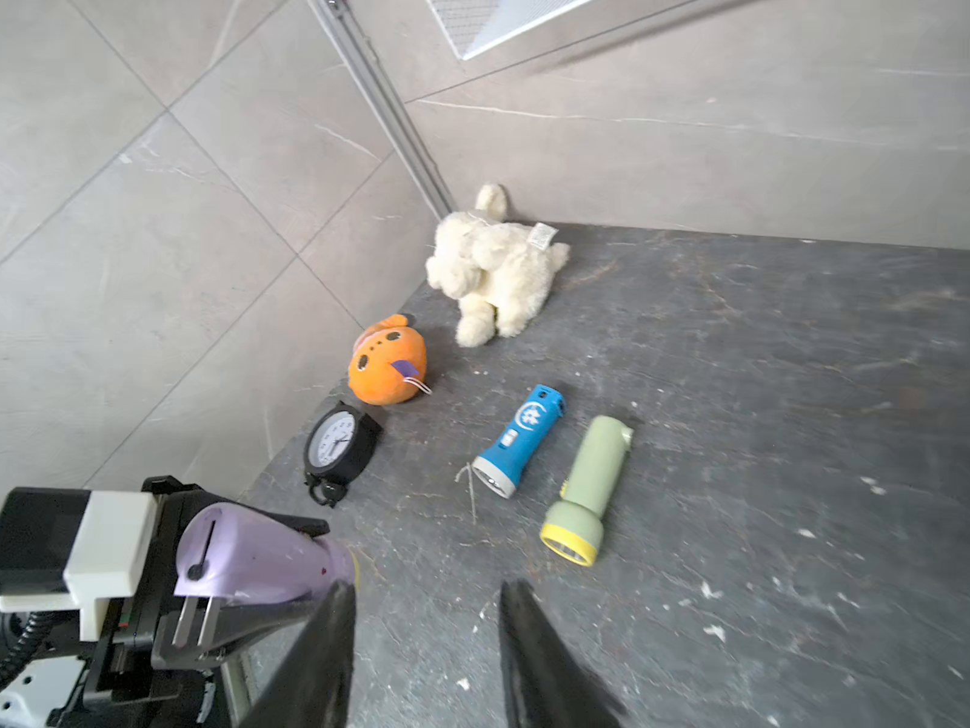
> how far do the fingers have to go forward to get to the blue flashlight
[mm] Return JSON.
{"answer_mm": 250}
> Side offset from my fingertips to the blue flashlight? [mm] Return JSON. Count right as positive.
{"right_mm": 62}
